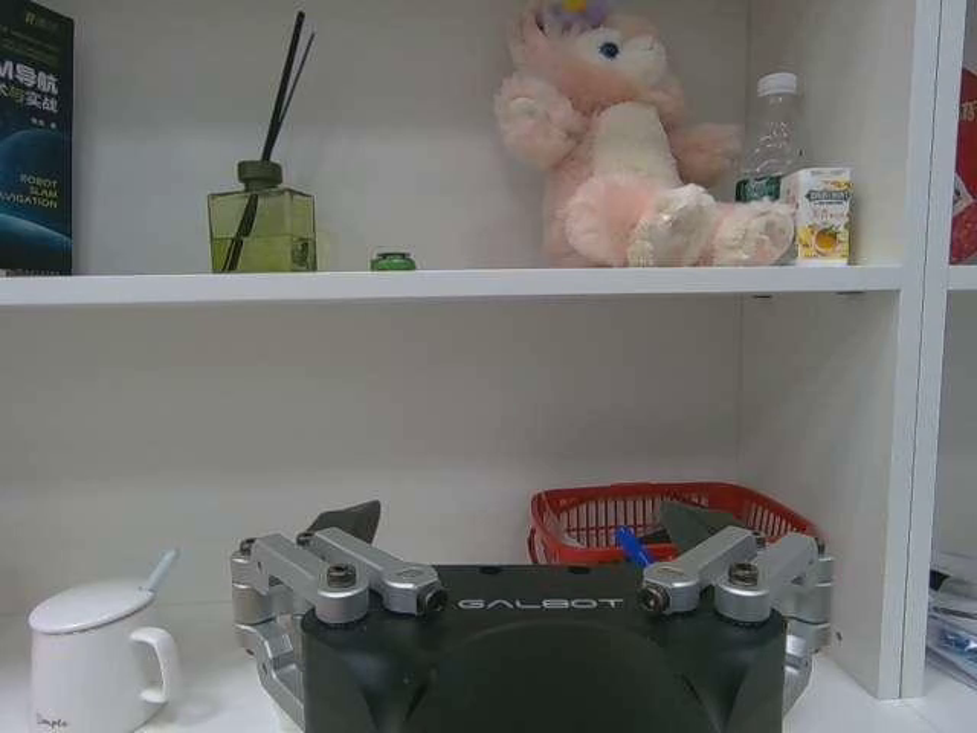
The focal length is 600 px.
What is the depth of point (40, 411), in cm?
63.3
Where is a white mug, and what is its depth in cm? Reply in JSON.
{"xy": [92, 649], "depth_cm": 43.9}
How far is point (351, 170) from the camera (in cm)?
63.2
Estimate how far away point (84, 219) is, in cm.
61.1
